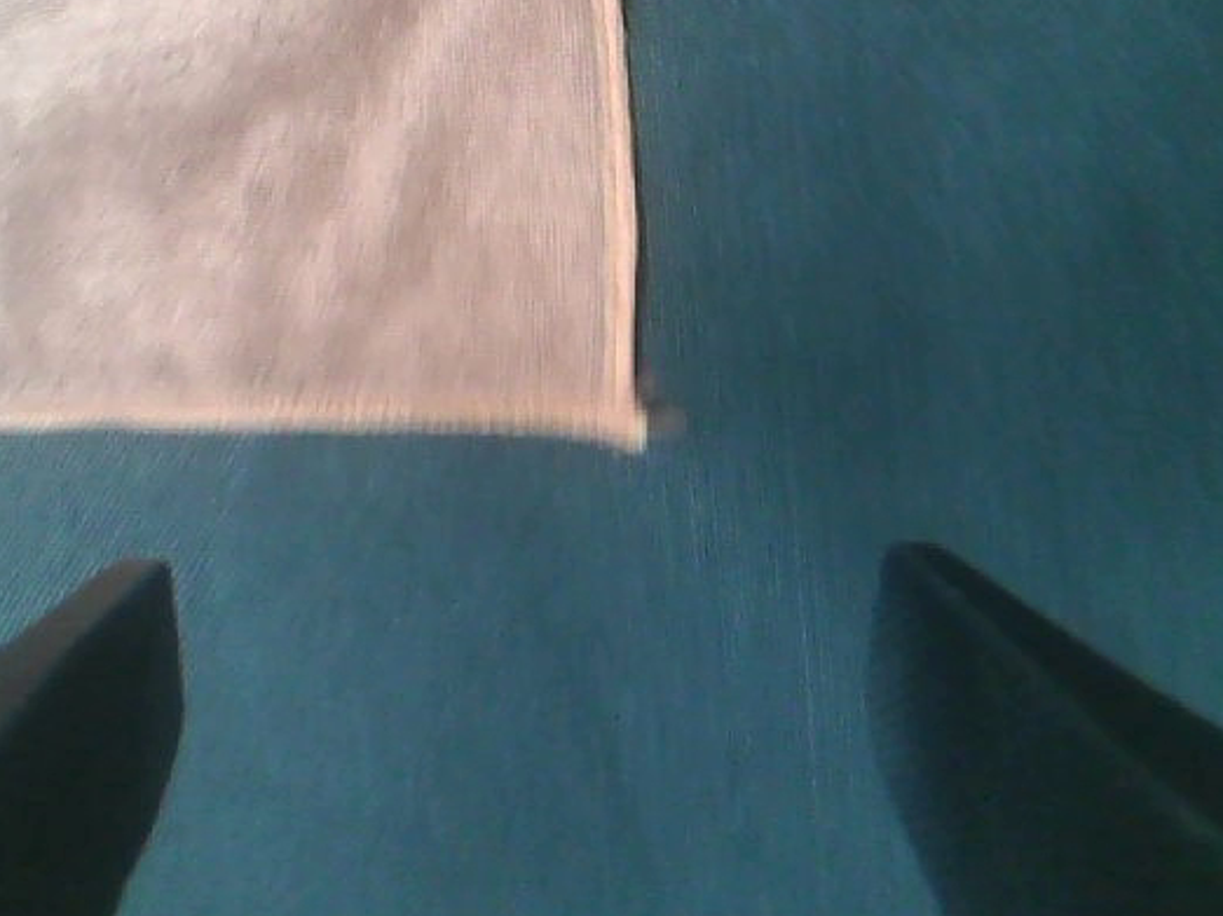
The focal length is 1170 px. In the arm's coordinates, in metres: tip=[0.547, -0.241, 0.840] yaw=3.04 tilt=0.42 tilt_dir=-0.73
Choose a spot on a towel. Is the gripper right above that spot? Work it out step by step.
Towel: at (190, 120)
Spot straight below the gripper: (687, 446)
Gap right in the image ≈ -0.105 m
Gap up in the image ≈ 0.059 m
Image right, in the arm's axes = (cos(yaw), sin(yaw)) = (cos(3.04), sin(3.04)) = (-0.995, 0.101)
Image up, in the arm's axes = (-sin(yaw), cos(yaw)) = (-0.101, -0.995)
Move = gap right · image right + gap up · image up = -0.105 · (-0.995, 0.101) + 0.059 · (-0.101, -0.995) = (0.099, -0.069) m
Goal = tip + move = (0.547, -0.241) + (0.099, -0.069) = (0.646, -0.310) m
Distance to move = √(0.099² + (-0.069)²) = 0.121 m
Lined up (within 0.02 m)? 0.121 ≥ 0.02, so no
